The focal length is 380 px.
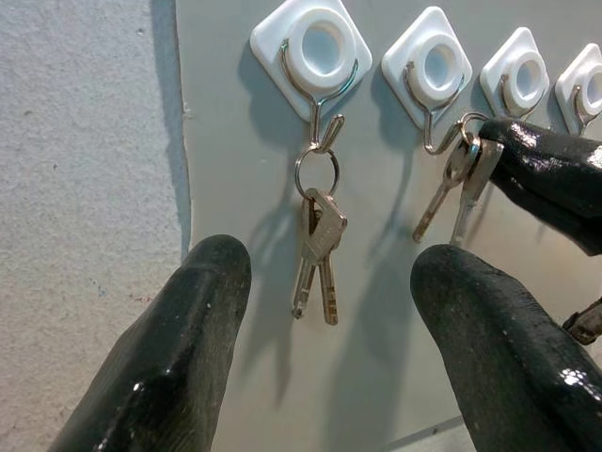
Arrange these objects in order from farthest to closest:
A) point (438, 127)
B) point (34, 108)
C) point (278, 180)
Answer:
point (438, 127) > point (278, 180) > point (34, 108)

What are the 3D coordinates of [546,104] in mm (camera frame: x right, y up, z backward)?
(139, 70, -219)

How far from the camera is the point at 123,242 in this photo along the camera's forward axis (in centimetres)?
14.4

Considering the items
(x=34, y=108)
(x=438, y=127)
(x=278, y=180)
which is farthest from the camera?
(x=438, y=127)

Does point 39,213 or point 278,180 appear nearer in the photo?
point 39,213

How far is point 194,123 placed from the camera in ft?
0.465

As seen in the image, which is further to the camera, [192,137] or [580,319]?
[580,319]

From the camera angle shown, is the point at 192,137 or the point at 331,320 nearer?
the point at 192,137

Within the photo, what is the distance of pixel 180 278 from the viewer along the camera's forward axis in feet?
0.249

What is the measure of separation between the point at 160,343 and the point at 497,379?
0.185ft

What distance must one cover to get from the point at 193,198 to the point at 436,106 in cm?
11.8

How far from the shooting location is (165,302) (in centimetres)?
6.9

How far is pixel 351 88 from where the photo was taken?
0.159 meters

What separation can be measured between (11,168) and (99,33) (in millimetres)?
53

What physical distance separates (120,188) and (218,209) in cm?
3.6

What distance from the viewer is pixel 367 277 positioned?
0.611 ft

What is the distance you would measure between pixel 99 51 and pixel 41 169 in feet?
0.145

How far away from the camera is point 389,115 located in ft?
0.573

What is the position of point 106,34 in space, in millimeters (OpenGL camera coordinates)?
(-67, 65, -128)

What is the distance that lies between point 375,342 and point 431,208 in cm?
7.3

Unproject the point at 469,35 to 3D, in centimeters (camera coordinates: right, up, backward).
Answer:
(8.0, 9.3, -18.5)

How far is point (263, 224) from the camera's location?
0.159 m

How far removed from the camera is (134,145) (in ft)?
0.452
